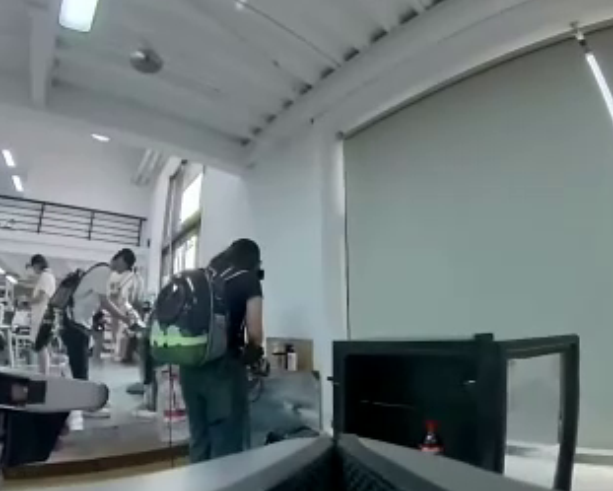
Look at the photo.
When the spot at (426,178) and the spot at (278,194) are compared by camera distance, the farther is the spot at (278,194).
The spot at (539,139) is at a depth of 125.4 centimeters.
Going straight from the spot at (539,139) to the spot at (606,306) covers 89.5 centimeters.
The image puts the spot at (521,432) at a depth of 49.7 centimeters.
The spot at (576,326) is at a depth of 98.0 centimeters.
